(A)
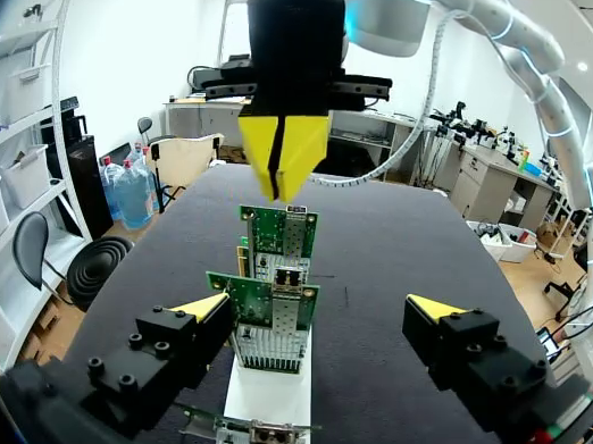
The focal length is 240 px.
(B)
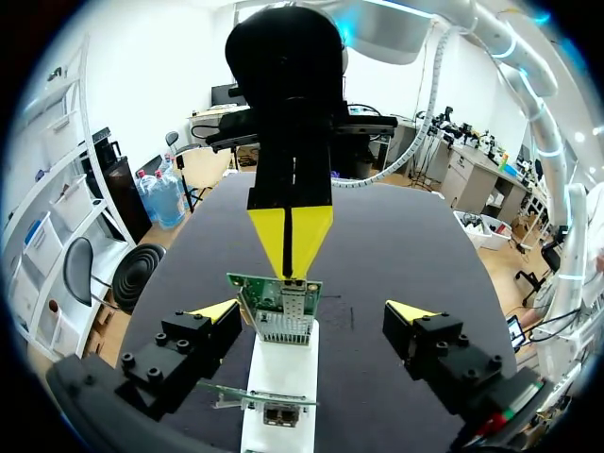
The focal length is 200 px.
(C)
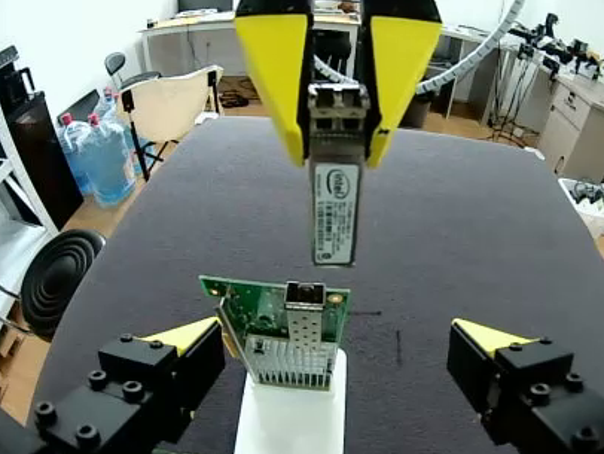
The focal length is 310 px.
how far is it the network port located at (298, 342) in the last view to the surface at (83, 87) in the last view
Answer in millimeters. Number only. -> 2476
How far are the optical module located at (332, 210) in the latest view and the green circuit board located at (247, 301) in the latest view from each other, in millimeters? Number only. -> 57
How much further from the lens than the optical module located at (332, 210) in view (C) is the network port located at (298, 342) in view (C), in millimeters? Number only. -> 26
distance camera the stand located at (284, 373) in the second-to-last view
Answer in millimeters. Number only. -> 180
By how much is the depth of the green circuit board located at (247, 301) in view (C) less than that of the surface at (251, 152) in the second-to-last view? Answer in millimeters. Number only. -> 2670
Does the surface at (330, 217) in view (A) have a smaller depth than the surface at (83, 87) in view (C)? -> Yes
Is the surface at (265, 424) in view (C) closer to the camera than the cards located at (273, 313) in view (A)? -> No
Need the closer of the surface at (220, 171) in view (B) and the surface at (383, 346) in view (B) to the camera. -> surface at (383, 346) in view (B)
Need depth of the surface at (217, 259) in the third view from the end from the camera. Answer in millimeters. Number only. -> 344
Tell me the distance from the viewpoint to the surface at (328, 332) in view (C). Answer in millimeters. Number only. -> 152
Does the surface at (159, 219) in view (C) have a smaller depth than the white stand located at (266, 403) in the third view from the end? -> No
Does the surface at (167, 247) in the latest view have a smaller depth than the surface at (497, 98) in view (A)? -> Yes
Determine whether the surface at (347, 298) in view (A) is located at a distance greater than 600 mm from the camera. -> No
